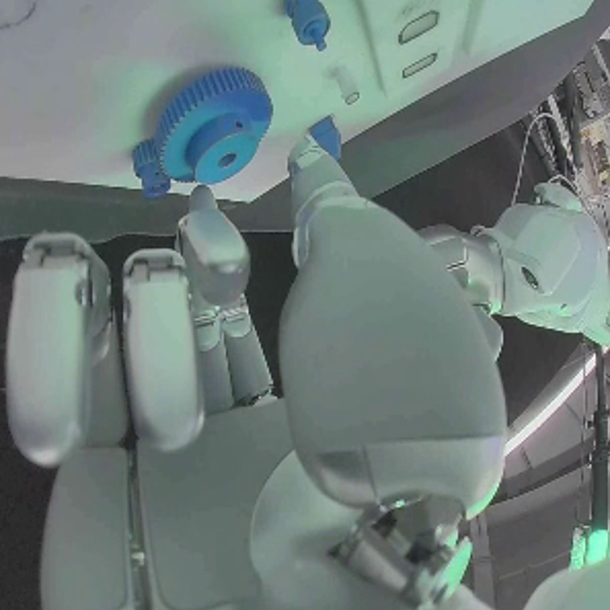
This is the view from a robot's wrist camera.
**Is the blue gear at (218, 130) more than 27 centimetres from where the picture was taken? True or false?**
false

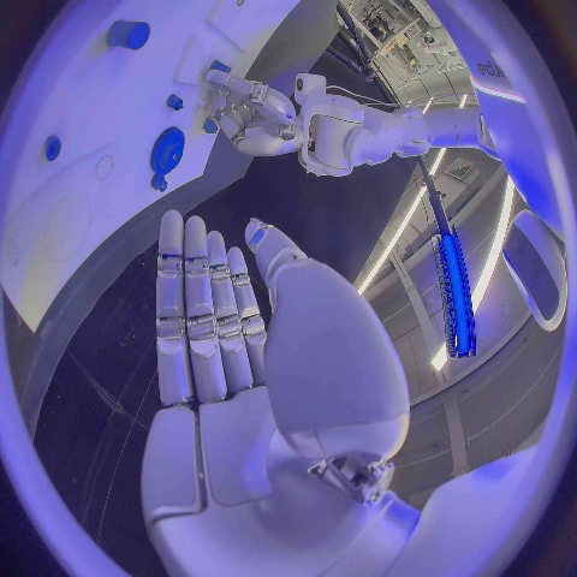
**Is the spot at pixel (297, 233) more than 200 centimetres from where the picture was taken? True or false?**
false

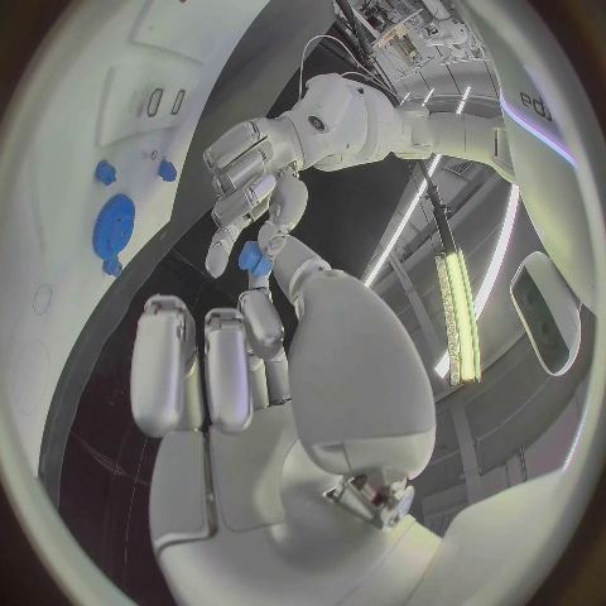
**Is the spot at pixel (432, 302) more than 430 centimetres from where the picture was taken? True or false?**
false

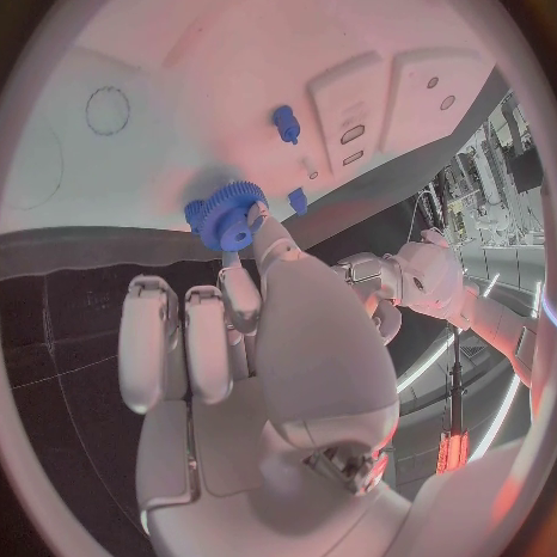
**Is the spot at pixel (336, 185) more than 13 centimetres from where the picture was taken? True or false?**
true

